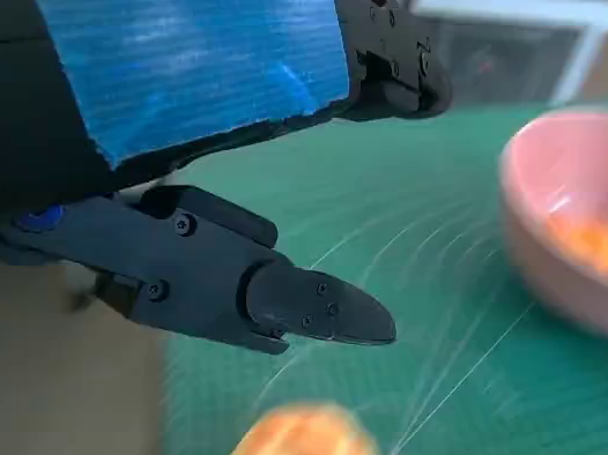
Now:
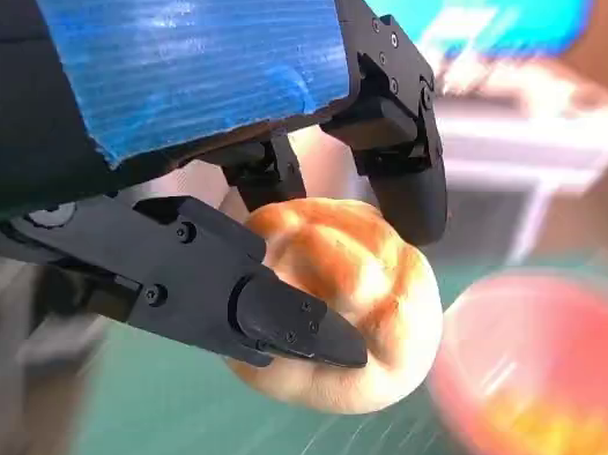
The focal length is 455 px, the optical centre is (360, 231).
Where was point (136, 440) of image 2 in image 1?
hidden
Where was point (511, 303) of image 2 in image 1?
[579, 136]
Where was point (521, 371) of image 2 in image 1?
[580, 203]
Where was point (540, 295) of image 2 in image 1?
out of view
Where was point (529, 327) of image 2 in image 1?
[594, 161]
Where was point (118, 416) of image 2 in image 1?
hidden
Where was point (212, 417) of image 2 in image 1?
[292, 236]
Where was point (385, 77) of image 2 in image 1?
on the gripper
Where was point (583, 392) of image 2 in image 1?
out of view
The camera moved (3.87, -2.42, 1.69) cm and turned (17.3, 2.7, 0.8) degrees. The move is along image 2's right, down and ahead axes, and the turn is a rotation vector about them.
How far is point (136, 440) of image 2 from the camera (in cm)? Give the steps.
Same point in image 1: hidden, so can't triangulate
Estimated depth ≈ 32.0 cm
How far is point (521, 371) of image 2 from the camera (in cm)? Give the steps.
Same point in image 1: (580, 203)
Lens distortion: small
With the camera's turn undone = (580, 203) rotated by (-17.3, -2.7, -0.8) degrees = (560, 339)
Disparity in x = 560 - 521 = 39 px
Pixels from centre = 560 - 360 = 200 px
Depth = (focal length × move right - pixels from centre × move ahead) / disparity = (455 × 3.87 - 200 × 1.69) / 39 = (1760.85 - 338) / 39 = 1422.85 / 39 = 36.5 cm
